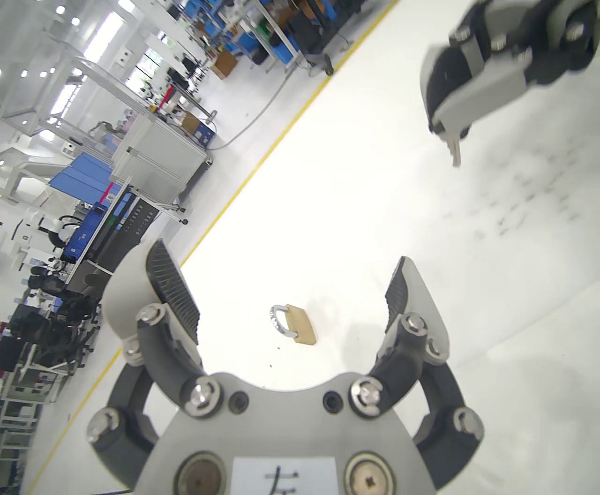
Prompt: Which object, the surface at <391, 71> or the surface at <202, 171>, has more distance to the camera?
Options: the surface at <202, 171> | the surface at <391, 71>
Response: the surface at <202, 171>

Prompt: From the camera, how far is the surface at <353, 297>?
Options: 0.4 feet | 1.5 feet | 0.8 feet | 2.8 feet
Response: 0.8 feet

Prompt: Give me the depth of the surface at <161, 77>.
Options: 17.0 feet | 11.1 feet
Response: 17.0 feet

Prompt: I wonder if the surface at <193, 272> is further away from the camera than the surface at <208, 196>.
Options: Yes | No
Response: No

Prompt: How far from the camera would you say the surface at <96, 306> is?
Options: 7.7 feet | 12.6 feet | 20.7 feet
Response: 12.6 feet

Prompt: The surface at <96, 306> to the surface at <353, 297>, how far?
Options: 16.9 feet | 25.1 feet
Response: 16.9 feet

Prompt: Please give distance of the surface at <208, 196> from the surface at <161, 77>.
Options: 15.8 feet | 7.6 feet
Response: 15.8 feet

